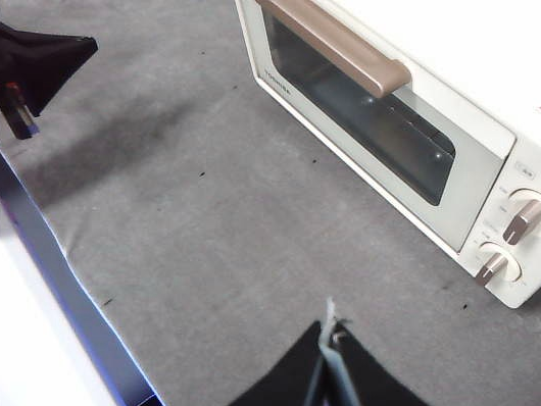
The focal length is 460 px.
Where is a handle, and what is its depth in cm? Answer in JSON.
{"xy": [380, 75], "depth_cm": 28.5}
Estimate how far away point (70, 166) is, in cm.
49.4
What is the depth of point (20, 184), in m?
0.491
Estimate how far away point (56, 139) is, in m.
0.511
